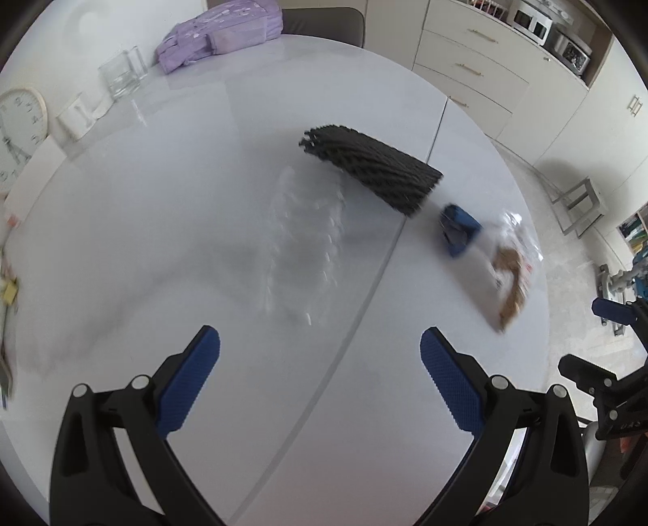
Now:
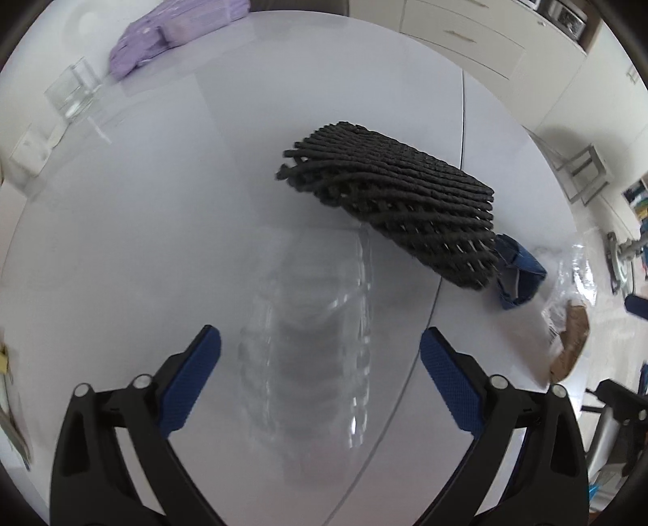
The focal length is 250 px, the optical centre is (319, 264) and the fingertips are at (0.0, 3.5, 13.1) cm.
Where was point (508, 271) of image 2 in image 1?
[456, 232]
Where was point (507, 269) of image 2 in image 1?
[453, 228]
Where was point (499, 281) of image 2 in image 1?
[445, 234]
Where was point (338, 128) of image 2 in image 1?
[337, 127]
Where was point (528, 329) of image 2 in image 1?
[476, 278]
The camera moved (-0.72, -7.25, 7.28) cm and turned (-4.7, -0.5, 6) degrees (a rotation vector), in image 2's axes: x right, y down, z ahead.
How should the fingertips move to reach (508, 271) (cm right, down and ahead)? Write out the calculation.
Match in image 1: (456, 232)
Lens distortion: too large to triangulate
Depth ≈ 13.8 cm
Right of the camera ≈ 13.3 cm
Down from the camera ≈ 0.5 cm
Offset = (right, down, depth) − fingertips = (13.3, 0.5, 13.8) − (0.0, 3.5, 13.1) = (13.3, -3.0, 0.7) cm
Between the fingers? no
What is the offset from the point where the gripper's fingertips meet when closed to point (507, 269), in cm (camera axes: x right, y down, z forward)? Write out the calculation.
Match in image 1: (453, 228)
Lens distortion: too large to triangulate
Depth ≈ 13.9 cm
Right of the camera ≈ 13.3 cm
Down from the camera ≈ 0.3 cm
Offset = (right, down, depth) − fingertips = (13.3, 0.3, 13.9) − (0.0, 3.5, 13.1) = (13.3, -3.2, 0.8) cm
Between the fingers? no
